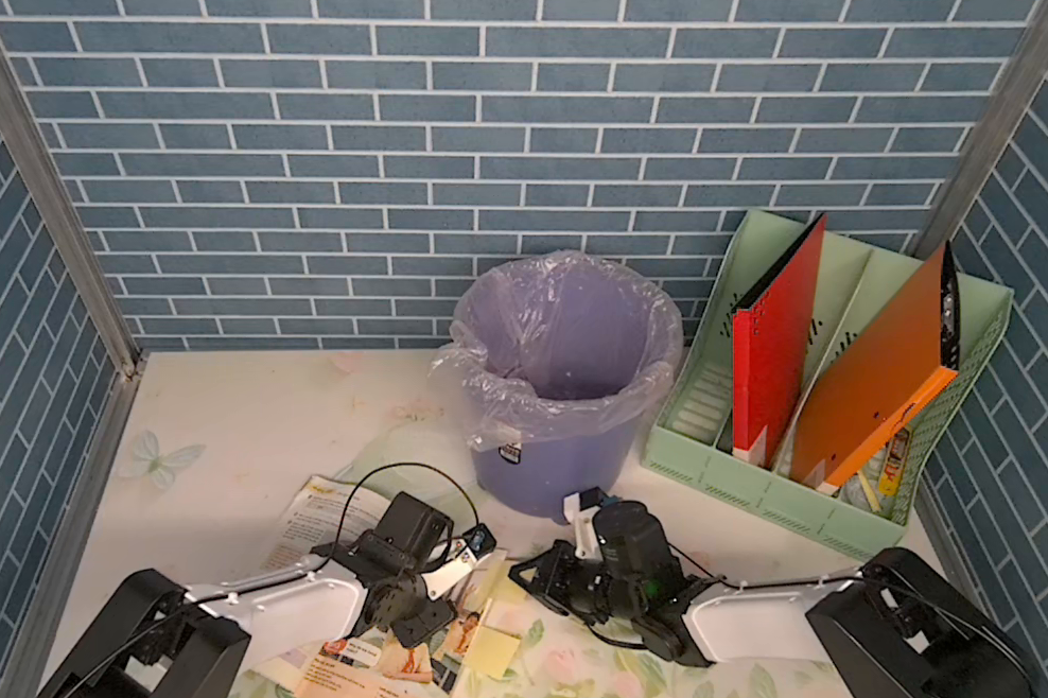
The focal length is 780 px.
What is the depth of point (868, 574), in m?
0.561
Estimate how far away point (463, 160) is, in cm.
100.7
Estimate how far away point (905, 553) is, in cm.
55.2
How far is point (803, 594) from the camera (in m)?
0.580
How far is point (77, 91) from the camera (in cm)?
93.9
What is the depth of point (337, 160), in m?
1.012
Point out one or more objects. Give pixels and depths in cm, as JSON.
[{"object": "clear plastic bin liner", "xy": [545, 342], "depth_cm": 102.3}, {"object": "green file organizer rack", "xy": [815, 381], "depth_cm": 114.9}, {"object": "orange folder", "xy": [907, 347], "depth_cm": 79.8}, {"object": "red folder", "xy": [774, 327], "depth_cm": 90.4}]
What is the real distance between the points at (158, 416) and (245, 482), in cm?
20.9
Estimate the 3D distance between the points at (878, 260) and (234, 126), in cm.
82.8
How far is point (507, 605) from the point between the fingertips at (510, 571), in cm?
4.0
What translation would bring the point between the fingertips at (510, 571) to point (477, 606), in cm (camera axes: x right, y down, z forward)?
-3.9, 4.4, 0.9
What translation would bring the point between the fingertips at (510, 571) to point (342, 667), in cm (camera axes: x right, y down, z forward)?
-19.6, 10.5, -3.5
